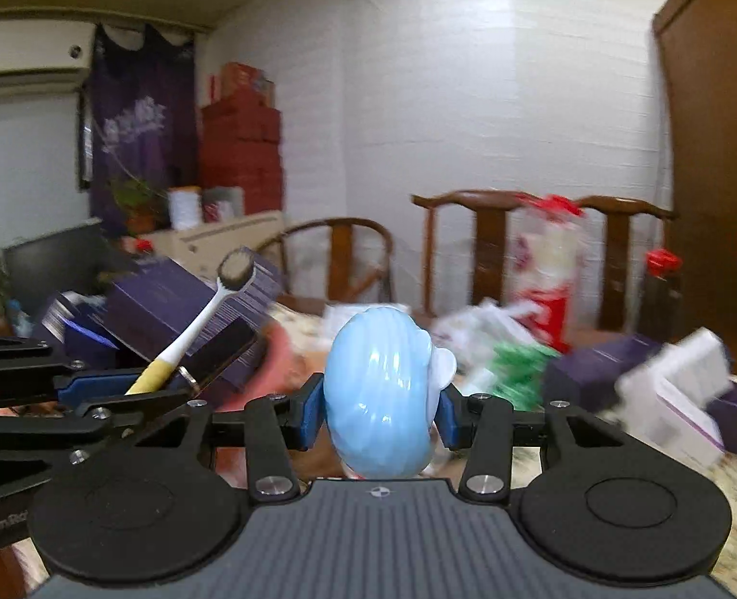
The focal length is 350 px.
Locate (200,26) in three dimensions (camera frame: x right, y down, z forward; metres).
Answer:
(-1.003, -1.582, 1.479)

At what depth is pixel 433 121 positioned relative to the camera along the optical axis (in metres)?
1.283

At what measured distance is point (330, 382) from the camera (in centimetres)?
11.8

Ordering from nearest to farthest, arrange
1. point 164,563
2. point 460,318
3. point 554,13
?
point 164,563 < point 460,318 < point 554,13

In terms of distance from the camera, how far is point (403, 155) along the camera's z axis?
1.393 metres

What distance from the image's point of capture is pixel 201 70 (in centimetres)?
160.1

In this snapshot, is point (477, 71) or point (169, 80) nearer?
point (477, 71)

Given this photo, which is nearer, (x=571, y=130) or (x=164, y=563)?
(x=164, y=563)

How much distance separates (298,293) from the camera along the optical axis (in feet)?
5.759

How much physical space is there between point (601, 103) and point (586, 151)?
0.215 metres

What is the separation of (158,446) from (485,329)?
0.449 m

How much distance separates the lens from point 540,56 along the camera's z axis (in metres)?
1.015

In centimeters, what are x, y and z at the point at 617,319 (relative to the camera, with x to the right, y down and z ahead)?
(85.3, 7.5, 102.4)

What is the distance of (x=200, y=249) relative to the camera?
1.234m

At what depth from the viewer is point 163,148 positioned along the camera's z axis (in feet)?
4.948

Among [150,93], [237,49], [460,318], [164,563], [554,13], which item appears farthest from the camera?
[237,49]

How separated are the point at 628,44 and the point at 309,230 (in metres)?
1.679

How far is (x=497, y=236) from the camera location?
99.0 centimetres

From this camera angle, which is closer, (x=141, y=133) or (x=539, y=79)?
(x=539, y=79)

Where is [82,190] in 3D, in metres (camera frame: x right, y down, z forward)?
(-1.402, -0.518, 1.286)

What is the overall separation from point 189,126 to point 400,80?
1160mm

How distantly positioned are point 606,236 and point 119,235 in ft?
6.296

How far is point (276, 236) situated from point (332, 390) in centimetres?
145.8
